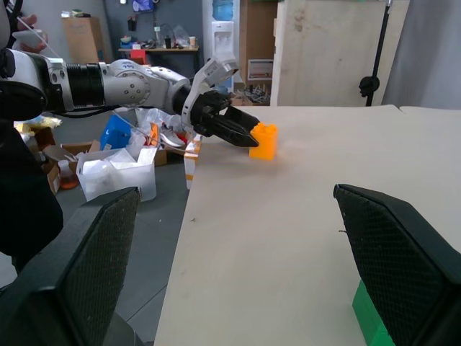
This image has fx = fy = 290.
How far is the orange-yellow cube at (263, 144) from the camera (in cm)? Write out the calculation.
Real span: about 4.7 cm
Edge pixels: (262, 160), (265, 124)
Apparent span = sqrt((265 - 262)^2 + (160 - 124)^2) = 36 px
Depth = focal length * real span / apparent span = 290 * 4.7 / 36 = 37.9 cm
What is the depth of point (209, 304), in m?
0.195
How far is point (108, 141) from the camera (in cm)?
140.8
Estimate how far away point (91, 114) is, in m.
0.404
